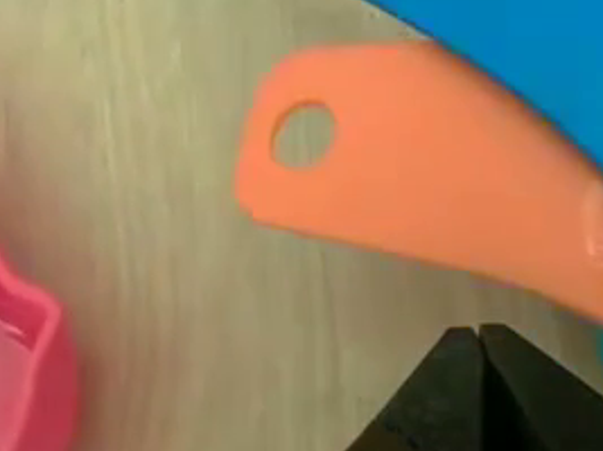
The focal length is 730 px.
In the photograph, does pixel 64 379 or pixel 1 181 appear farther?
pixel 1 181

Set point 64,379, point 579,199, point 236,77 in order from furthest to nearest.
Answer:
point 236,77, point 64,379, point 579,199

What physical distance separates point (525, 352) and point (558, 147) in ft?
0.087

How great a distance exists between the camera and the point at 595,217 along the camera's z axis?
3.42 inches

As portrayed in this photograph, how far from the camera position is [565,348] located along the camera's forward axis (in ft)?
0.469

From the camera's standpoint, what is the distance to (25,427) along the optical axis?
0.131 metres

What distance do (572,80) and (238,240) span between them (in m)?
0.088

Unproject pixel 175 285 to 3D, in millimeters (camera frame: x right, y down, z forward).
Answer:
(-26, 13, 160)

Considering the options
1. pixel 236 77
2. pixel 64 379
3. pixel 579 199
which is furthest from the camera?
pixel 236 77

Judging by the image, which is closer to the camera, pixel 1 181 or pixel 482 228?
pixel 482 228

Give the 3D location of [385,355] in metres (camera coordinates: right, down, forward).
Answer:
(0.017, 0.026, 0.149)

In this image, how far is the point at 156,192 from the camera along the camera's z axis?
166mm

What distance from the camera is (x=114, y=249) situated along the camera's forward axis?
16.5 cm

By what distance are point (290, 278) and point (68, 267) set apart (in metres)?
0.048

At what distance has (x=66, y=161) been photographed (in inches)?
6.77

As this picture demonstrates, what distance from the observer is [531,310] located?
146 mm

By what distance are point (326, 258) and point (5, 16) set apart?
9.8cm

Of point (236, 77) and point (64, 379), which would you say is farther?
point (236, 77)

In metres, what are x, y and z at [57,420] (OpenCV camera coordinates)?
(-0.044, 0.036, 0.141)

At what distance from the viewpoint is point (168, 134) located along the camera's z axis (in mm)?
170

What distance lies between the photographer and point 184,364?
15.5 centimetres

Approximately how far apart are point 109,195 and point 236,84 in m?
0.037
